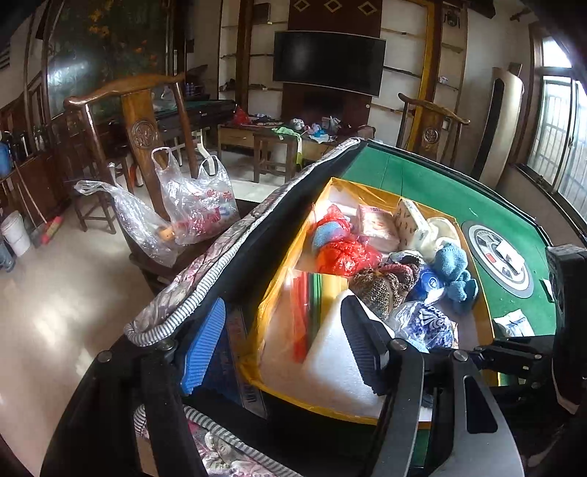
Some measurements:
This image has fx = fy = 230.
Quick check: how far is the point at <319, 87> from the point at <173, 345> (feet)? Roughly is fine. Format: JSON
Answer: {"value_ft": 9}
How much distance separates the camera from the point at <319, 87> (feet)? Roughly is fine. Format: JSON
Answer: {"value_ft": 7}
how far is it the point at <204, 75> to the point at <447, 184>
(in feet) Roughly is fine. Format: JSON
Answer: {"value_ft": 11}
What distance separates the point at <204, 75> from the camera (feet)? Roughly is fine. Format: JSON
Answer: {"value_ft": 8}
